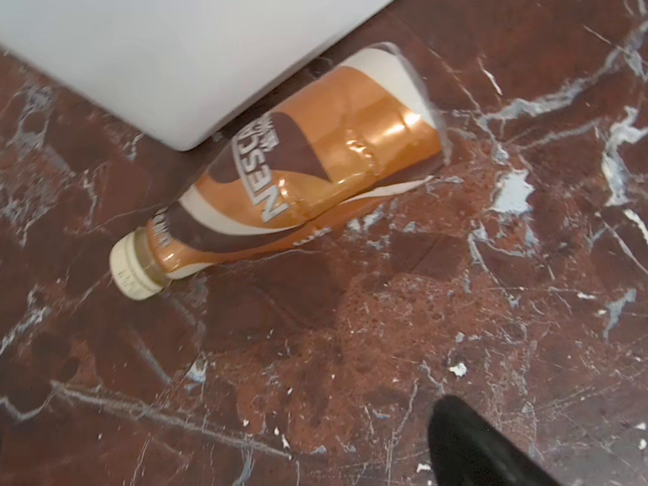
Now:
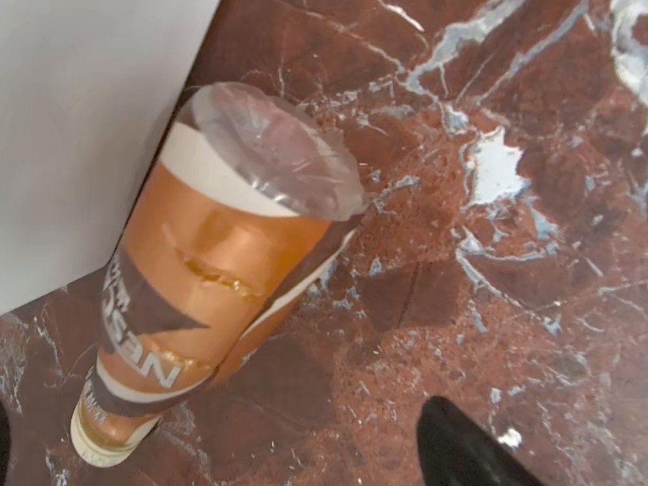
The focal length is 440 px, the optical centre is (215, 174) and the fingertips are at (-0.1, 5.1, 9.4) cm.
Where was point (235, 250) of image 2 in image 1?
[385, 132]
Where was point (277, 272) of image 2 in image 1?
[398, 162]
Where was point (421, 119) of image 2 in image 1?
[479, 145]
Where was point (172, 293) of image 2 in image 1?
[320, 146]
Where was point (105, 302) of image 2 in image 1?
[242, 145]
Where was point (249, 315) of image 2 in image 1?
[356, 189]
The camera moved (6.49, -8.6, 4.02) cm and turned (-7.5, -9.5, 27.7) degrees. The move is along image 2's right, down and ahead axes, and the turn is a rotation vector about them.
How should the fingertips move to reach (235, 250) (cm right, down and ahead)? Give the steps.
Match in image 1: (385, 132)
Lens distortion: small
Without the rotation = (385, 132) rotated by (7.5, 9.5, -27.7) degrees = (421, -33)
Shift in y = -33 − 250 = -283 px
Pixels from centre = -33 − 174 = -207 px
Depth = (focal length × move down − pixels from centre × move ahead) ÷ shift = (440 × (-8.6) − (-207) × 4.02) ÷ (-283) = (-3784 − (-832.14)) ÷ (-283) = -2951.86 ÷ (-283) = 10.4 cm
Right of the camera = (x − centre x) × depth ÷ focal length = (235 − 215) × 10.4 ÷ 440 = 0.5 cm
Down from the camera = (y − centre y) × depth ÷ focal length = (250 − 174) × 10.4 ÷ 440 = 1.8 cm
Offset = (right, down, depth) − fingertips = (0.5, 1.8, 10.4) − (-0.1, 5.1, 9.4) = (0.6, -3.3, 1.0) cm
Between the fingers? no
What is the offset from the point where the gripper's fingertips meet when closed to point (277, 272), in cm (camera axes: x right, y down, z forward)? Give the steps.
Match in image 1: (398, 162)
Lens distortion: small
Without the rotation = (398, 162) rotated by (7.5, 9.5, -27.7) degrees = (449, -10)
Shift in y = -10 − 272 = -282 px
Pixels from centre = -10 − 174 = -184 px
Depth = (focal length × move down − pixels from centre × move ahead) ÷ shift = (440 × (-8.6) − (-184) × 4.02) ÷ (-282) = (-3784 − (-739.68)) ÷ (-282) = -3044.32 ÷ (-282) = 10.8 cm
Right of the camera ≈ 1.5 cm
Down from the camera ≈ 2.2 cm
Offset = (right, down, depth) − fingertips = (1.5, 2.2, 10.8) − (-0.1, 5.1, 9.4) = (1.6, -2.9, 1.4) cm
Between the fingers? no
